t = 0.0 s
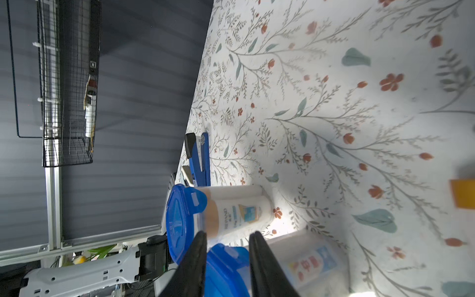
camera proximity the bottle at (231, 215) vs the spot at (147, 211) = bottle at (231, 215)
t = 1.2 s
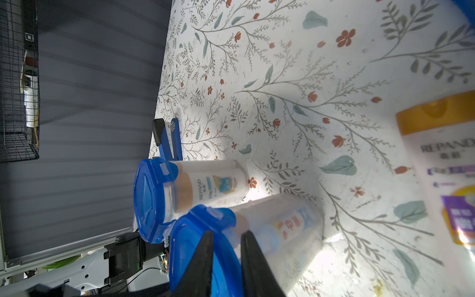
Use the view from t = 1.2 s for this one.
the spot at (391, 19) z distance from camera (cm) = 15
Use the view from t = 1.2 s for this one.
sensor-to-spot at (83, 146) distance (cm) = 54
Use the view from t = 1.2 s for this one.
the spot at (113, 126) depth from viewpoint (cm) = 57
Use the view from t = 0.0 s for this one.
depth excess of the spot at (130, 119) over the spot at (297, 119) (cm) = 33
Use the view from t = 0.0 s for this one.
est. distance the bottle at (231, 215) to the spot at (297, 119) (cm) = 16
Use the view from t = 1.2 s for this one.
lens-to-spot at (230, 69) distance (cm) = 31
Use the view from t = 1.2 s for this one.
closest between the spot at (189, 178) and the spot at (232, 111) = spot at (189, 178)
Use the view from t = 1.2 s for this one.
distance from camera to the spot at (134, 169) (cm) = 68
